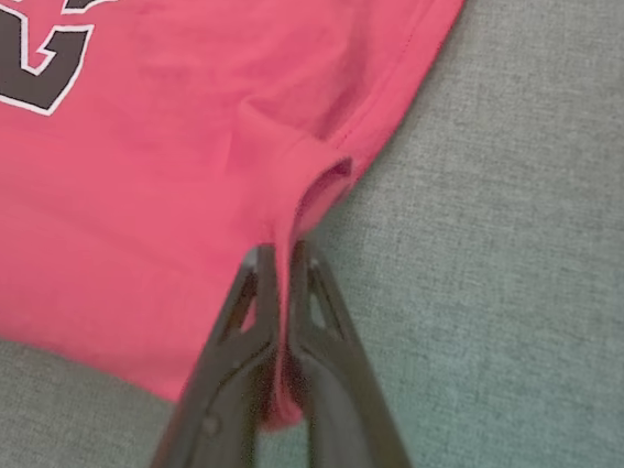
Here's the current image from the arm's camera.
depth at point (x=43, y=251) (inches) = 6.7
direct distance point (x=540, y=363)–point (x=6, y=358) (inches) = 6.5
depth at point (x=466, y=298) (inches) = 6.4
